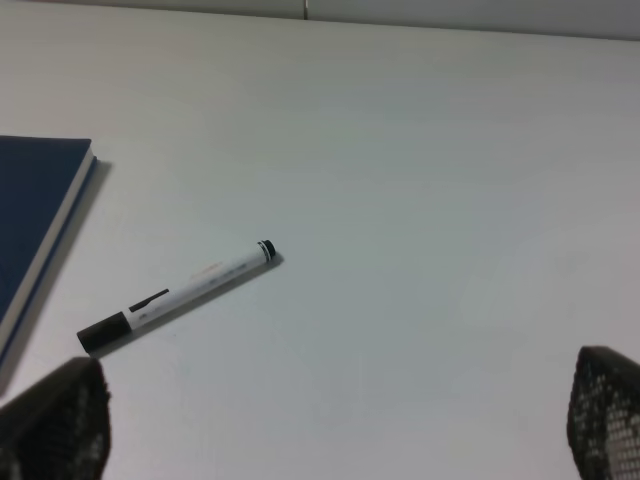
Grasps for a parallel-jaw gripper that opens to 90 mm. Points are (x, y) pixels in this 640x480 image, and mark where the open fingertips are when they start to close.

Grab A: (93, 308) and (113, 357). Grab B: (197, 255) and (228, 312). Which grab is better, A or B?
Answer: B

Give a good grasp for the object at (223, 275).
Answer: [[173, 277], [195, 313]]

